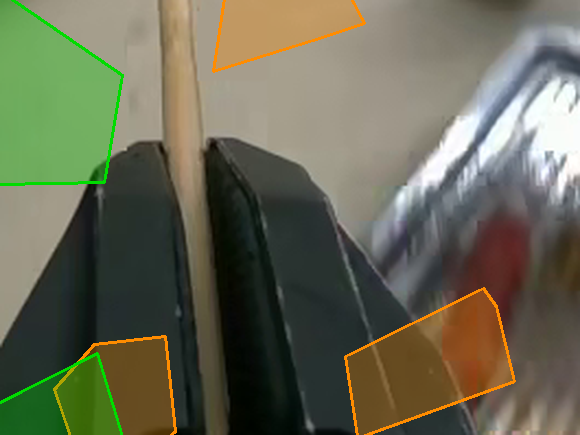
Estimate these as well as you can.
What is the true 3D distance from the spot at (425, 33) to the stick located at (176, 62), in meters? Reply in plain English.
~0.247 m

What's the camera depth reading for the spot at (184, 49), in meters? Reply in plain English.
I'd say 0.119 m.

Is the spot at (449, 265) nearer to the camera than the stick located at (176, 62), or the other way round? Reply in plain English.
Looks like the stick located at (176, 62).

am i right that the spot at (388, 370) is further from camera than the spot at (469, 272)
no

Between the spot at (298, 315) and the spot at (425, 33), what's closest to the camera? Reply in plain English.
Closer: the spot at (298, 315)

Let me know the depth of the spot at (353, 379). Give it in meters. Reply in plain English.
The camera is 0.066 m from the spot at (353, 379).

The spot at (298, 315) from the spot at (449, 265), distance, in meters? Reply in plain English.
Estimated: 0.199 m.

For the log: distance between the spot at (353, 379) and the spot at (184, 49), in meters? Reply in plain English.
0.067 m

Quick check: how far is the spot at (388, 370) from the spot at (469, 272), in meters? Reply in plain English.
Roughly 0.197 m in a straight line.

